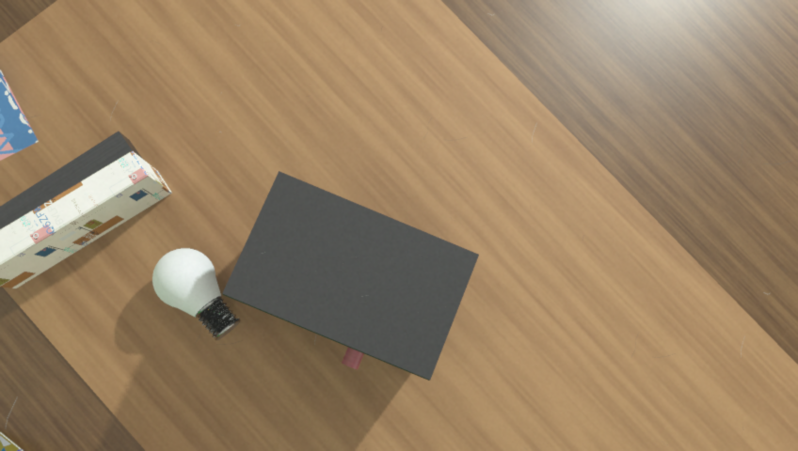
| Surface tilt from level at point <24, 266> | 90 deg |
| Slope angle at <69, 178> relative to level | 0 deg |
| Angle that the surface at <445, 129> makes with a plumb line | 90 deg |
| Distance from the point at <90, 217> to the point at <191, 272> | 0.057 metres |
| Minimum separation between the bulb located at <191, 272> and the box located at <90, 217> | 0.032 metres |
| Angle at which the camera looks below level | 80 deg |
